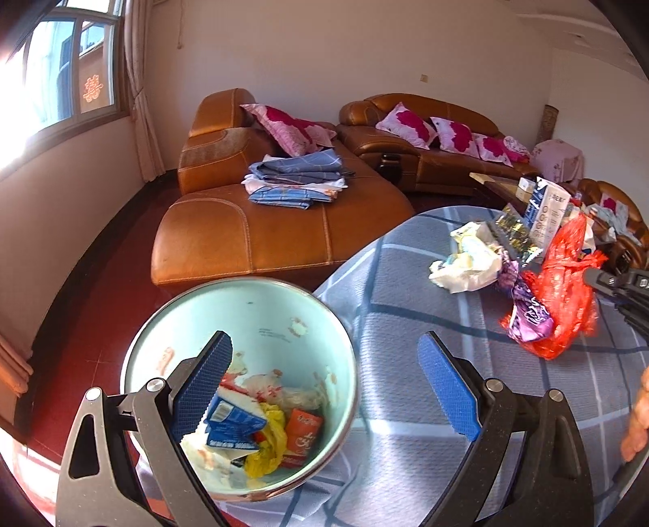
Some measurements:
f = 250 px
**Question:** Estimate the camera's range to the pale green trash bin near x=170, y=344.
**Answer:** 23.7 cm

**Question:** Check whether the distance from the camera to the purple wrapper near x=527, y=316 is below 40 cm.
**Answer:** Yes

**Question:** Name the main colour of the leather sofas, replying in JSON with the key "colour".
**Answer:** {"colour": "brown"}

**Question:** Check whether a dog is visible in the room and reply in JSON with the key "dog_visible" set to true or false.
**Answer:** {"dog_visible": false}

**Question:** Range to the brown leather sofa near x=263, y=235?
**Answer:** 78.0 cm

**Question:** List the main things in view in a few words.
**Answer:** sofas, cushions, folded clothes, bin, wrappers, cloth-covered table, window, curtain

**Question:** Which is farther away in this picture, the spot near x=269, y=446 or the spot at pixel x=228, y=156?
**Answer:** The spot at pixel x=228, y=156

